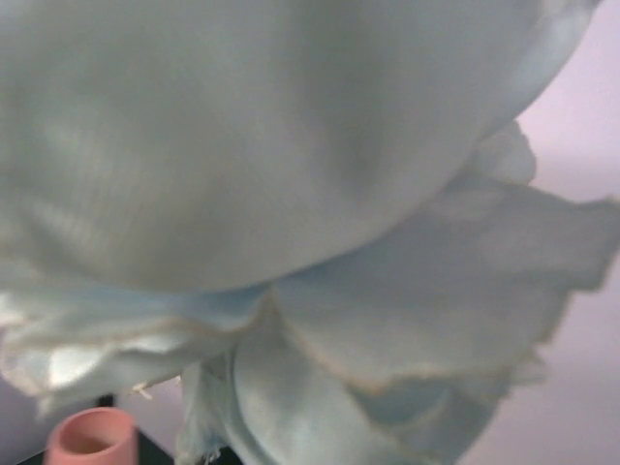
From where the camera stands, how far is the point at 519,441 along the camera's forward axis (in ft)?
1.401

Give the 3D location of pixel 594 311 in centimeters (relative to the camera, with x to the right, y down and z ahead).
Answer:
(29.0, 7.8, 37.7)

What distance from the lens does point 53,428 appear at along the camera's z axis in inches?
31.20

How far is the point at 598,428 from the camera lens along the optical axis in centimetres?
38.7

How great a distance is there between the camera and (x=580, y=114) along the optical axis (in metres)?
0.357

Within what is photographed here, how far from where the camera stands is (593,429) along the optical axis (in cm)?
38.9

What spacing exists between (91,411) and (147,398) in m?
0.365

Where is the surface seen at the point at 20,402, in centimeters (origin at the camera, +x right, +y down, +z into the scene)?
(-55.1, 32.6, 72.5)

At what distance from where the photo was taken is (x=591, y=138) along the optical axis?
1.164 ft

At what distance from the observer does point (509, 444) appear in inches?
17.04

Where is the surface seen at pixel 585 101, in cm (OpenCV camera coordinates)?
(26.4, -12.5, 35.3)

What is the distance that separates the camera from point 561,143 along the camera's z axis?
36.6 centimetres

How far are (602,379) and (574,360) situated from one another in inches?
1.09

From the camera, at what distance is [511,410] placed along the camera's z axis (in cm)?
42.9
